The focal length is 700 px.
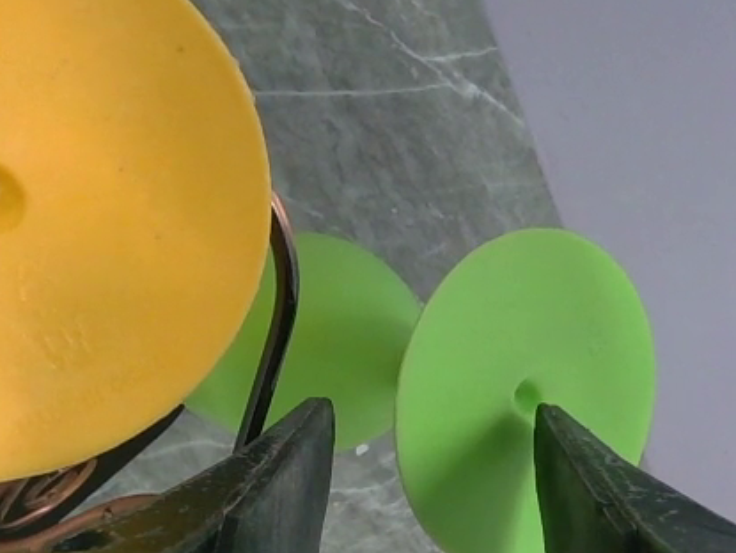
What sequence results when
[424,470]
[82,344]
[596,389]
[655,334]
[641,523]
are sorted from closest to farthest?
[641,523], [82,344], [424,470], [596,389], [655,334]

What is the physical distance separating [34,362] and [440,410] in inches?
2.73

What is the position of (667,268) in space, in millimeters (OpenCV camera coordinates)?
(247, -7, 553)

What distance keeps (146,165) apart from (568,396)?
3.85 inches

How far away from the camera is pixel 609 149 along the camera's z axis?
54.1cm

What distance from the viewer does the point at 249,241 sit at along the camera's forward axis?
0.109 m

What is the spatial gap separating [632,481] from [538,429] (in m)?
0.039

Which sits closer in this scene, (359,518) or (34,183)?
(34,183)

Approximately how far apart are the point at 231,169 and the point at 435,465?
0.065 m

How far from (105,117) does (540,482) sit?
0.098 metres

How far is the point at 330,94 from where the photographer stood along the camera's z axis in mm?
497

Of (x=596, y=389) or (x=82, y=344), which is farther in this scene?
(x=596, y=389)

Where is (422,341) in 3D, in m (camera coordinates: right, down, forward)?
(0.010, 0.012, 0.129)

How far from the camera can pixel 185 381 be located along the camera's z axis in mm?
105

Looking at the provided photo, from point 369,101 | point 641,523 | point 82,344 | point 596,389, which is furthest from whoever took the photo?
point 369,101

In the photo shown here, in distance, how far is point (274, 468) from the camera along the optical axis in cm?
10.4

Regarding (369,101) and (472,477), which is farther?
(369,101)

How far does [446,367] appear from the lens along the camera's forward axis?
13.2 centimetres

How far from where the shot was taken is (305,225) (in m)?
0.490

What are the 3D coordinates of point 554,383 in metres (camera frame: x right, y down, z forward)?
(0.041, 0.023, 0.147)

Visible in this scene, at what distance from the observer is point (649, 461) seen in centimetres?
70.9

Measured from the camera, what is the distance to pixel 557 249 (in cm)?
14.6

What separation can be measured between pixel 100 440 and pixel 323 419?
0.155 feet
